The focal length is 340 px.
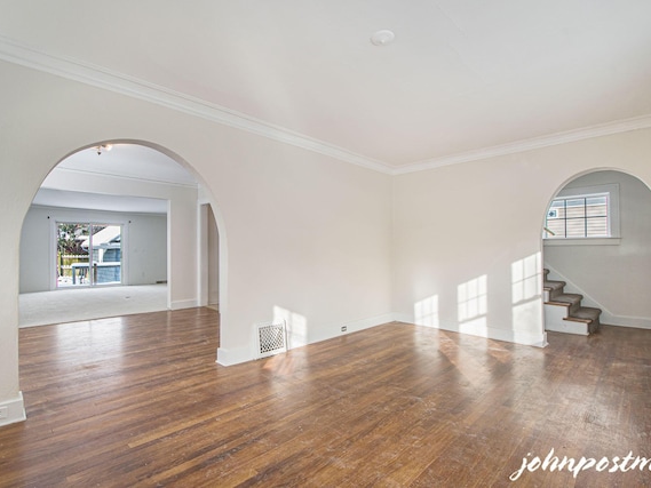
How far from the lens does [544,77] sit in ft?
9.54

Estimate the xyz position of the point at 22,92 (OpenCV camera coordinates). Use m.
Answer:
(-2.22, -1.11, 2.49)

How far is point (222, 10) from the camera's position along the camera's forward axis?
81.5 inches

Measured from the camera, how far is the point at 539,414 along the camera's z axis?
103 inches

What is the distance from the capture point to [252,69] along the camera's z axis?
2.75 meters

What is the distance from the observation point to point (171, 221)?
7286mm

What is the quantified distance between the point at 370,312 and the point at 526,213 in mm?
2636

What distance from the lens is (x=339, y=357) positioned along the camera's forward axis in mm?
3984

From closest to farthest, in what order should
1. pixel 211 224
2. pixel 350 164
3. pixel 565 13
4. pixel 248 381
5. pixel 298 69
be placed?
pixel 565 13, pixel 298 69, pixel 248 381, pixel 350 164, pixel 211 224

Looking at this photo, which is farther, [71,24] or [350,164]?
[350,164]

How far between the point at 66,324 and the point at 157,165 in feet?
10.1

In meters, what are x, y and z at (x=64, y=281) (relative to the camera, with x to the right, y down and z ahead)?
(-8.50, 1.23, 11.10)

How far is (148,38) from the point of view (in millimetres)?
2349

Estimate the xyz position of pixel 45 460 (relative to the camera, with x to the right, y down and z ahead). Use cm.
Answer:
(-167, 129, 203)

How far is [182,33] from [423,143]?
3.27 meters

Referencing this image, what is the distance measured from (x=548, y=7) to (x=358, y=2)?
1.14 meters

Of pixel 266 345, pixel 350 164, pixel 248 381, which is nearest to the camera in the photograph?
pixel 248 381

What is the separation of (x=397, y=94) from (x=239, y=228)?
2.10 m

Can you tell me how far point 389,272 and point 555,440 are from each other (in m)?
3.77

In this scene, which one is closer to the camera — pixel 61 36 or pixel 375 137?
pixel 61 36

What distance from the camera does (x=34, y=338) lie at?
4765 mm

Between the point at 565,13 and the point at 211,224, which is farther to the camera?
the point at 211,224

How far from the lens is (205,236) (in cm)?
761
